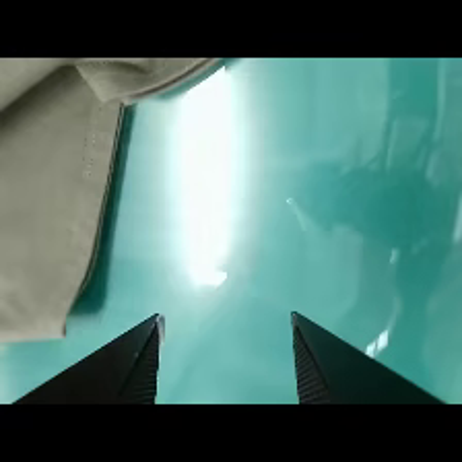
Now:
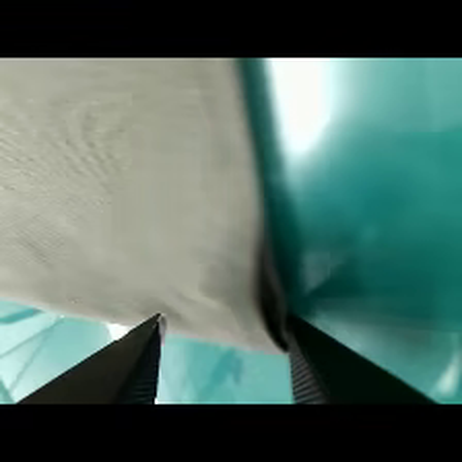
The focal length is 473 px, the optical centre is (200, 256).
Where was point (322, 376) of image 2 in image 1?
on the gripper
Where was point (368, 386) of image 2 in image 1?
on the gripper
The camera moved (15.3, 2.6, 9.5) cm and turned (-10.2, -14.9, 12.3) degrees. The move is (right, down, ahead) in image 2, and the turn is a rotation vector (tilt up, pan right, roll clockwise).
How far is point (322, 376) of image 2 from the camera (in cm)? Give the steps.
Match in image 1: it moves with the camera, so can't triangulate
Depth ~ 12.3 cm
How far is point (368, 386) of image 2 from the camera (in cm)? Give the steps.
Match in image 1: it moves with the camera, so can't triangulate
Depth ~ 10.9 cm
